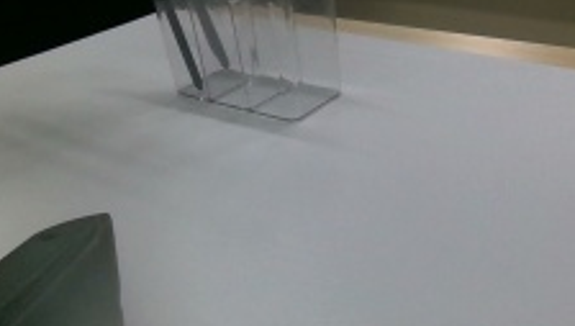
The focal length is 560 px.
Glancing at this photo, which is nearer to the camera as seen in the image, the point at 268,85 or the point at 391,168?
the point at 391,168

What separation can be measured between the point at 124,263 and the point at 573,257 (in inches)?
8.13

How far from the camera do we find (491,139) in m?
0.329

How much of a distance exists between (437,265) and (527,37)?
4.669 ft

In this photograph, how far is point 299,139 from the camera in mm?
362

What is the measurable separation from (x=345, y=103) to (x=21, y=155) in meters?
0.227

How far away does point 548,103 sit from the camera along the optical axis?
35.8cm

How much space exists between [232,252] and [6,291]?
0.203m

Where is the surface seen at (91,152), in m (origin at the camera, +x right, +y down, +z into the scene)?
(-0.131, -0.006, 0.384)

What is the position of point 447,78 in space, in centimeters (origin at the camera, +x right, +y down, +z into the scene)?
(12.1, -6.3, 41.5)

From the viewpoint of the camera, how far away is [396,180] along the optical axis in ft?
0.996

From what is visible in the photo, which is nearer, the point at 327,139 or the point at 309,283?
the point at 309,283

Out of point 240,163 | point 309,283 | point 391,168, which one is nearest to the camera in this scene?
point 309,283

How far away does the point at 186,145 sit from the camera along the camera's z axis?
376mm

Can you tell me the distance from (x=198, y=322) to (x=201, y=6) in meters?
0.232

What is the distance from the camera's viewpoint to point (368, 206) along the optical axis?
0.286 meters

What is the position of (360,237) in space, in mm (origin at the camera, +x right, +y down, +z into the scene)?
(35, 36, 264)

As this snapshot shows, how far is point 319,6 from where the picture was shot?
1.222 feet

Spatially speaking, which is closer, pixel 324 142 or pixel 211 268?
pixel 211 268

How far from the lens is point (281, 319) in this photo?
0.224 meters

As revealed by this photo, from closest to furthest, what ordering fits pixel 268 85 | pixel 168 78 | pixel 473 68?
pixel 268 85 → pixel 473 68 → pixel 168 78

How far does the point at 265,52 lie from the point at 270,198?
11.0cm

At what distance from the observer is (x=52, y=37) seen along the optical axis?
0.962 metres
